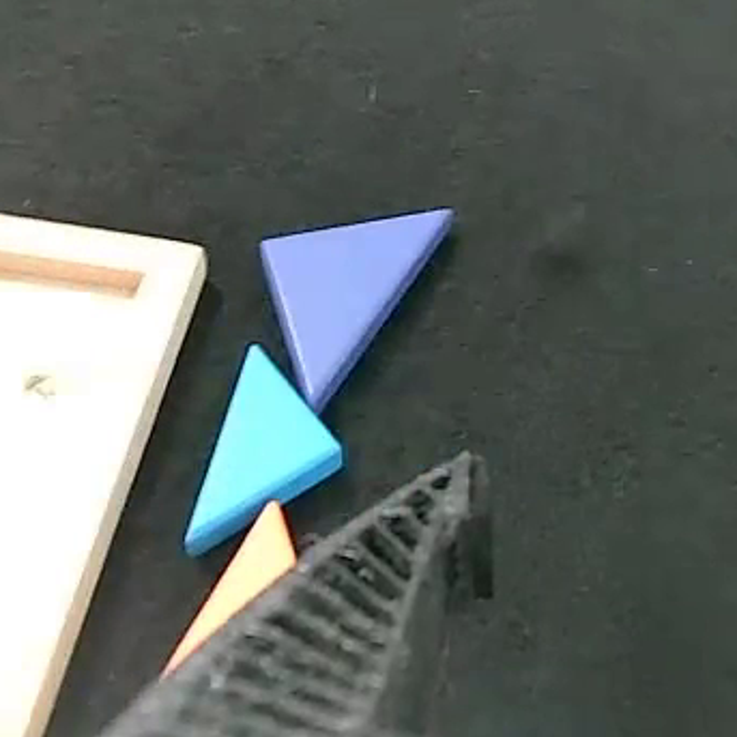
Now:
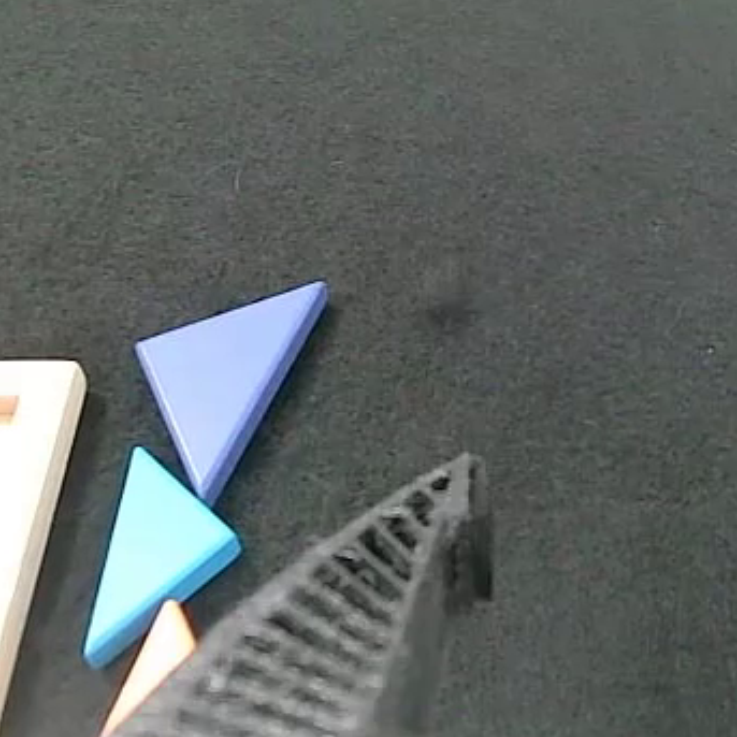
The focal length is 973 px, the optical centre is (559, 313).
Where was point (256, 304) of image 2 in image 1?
[381, 221]
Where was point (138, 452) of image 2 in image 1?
[253, 349]
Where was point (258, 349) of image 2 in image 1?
[378, 266]
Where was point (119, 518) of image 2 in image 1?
[229, 414]
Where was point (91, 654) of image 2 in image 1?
[191, 542]
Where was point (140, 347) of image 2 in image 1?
[264, 245]
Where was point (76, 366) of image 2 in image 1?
[201, 252]
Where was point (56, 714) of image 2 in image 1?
[151, 594]
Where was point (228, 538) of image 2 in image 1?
[333, 449]
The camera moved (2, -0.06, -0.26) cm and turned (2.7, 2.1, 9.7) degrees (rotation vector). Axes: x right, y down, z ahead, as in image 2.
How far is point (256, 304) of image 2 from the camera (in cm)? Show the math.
Same point in image 1: (381, 221)
Lens distortion: small
Without the rotation = (381, 221) rotated by (-2.7, -2.1, -9.7) degrees = (335, 301)
Disparity in x = 335 - 256 = 79 px
Pixels from centre = 335 - 559 = -224 px
Depth = (focal length * move right - pixels from centre * move ahead) / disparity = (973 * 2 - (-224) * (-0.26)) / 79 = (1946 - 58.24) / 79 = 1887.76 / 79 = 23.9 cm
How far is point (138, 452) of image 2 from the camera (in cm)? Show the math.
Same point in image 1: (253, 349)
Lens distortion: small
Without the rotation = (253, 349) rotated by (-2.7, -2.1, -9.7) degrees = (227, 451)
Disparity in x = 227 - 138 = 89 px
Pixels from centre = 227 - 559 = -332 px
Depth = (focal length * move right - pixels from centre * move ahead) / disparity = (973 * 2 - (-332) * (-0.26)) / 89 = (1946 - 86.32) / 89 = 1859.68 / 89 = 20.9 cm
